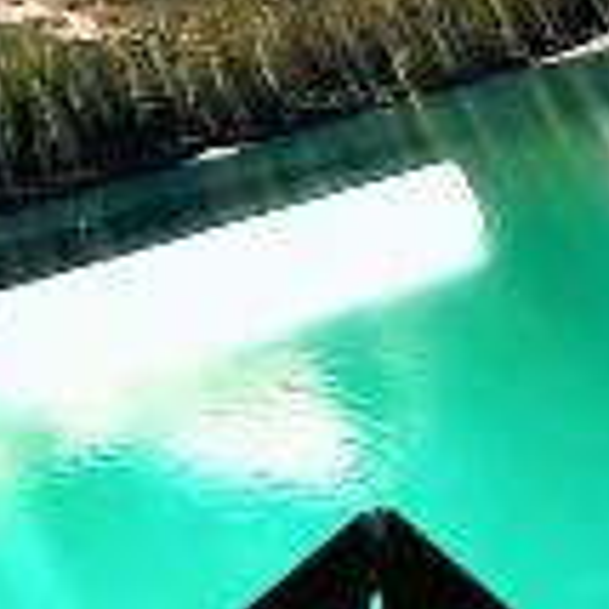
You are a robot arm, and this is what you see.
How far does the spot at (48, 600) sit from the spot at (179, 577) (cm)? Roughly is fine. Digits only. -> 5
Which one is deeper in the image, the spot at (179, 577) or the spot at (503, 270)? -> spot at (503, 270)
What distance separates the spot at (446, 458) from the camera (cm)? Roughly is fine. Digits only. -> 61
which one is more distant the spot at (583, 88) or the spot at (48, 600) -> spot at (583, 88)
